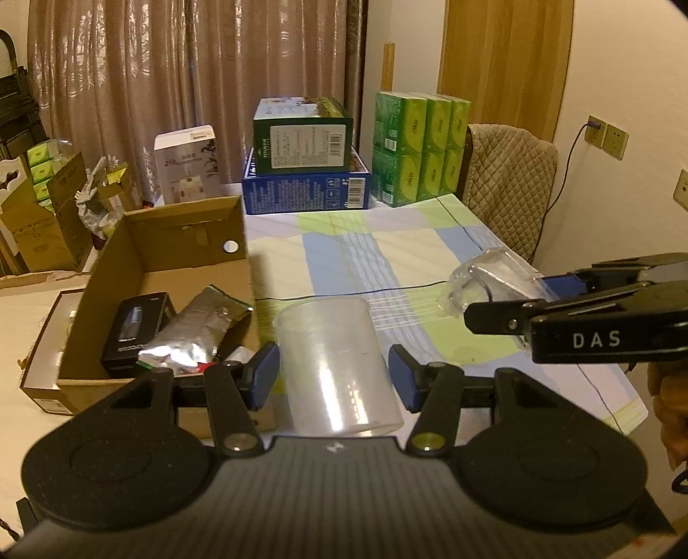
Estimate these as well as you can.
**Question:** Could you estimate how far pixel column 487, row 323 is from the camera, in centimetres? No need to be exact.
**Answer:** ~16 centimetres

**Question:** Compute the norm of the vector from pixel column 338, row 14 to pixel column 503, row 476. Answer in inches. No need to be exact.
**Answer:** ~66 inches

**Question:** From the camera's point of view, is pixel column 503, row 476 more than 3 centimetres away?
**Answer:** yes

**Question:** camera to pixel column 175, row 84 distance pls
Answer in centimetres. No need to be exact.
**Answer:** ~123 centimetres

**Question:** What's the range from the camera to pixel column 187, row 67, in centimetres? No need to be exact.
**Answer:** ~119 centimetres

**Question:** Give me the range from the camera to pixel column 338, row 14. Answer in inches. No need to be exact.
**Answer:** ~45 inches

